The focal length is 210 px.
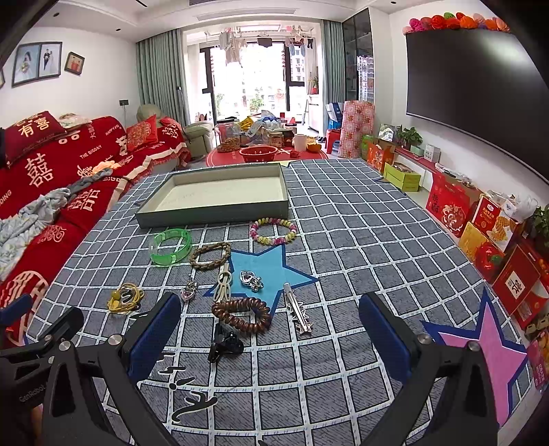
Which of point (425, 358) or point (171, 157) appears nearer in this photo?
point (425, 358)

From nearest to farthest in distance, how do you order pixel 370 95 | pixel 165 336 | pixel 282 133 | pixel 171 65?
pixel 165 336 → pixel 282 133 → pixel 370 95 → pixel 171 65

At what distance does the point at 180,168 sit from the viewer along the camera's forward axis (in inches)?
91.03

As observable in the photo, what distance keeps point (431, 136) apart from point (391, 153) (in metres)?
0.540

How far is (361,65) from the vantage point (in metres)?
2.028

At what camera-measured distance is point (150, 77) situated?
233.3 centimetres

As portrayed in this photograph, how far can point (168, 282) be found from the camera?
0.833ft

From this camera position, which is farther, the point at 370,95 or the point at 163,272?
the point at 370,95

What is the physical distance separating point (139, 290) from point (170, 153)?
198.3 cm

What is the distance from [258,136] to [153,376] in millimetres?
1386

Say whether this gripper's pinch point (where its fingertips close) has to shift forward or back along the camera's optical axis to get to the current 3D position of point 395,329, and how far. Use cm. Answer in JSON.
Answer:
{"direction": "back", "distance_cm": 6.2}

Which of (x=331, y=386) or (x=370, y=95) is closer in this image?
(x=331, y=386)

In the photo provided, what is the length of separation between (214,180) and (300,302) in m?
0.409

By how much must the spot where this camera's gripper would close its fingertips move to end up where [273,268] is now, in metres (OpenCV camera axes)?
(0.005, 0.007, 0.142)

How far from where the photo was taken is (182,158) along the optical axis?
7.402 ft

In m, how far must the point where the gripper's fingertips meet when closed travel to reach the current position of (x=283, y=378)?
0.095

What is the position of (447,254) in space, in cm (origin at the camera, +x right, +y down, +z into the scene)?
(29.8, 3.3, 25.7)

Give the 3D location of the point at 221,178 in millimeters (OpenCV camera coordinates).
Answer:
(-121, -143, 522)

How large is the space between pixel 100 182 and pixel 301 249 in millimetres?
1334

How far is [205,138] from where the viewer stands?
2398mm

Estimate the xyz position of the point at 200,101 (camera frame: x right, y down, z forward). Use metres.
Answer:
(-1.463, -2.848, 3.689)

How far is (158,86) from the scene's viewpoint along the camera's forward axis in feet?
8.092

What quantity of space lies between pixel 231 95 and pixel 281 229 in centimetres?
478.8

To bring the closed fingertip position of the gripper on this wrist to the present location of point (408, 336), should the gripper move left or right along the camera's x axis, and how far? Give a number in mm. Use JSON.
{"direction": "right", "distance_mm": 53}

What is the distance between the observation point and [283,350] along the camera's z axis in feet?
0.587

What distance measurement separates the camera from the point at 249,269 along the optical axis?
271 mm

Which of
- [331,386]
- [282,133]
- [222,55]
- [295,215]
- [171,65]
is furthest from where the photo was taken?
[222,55]
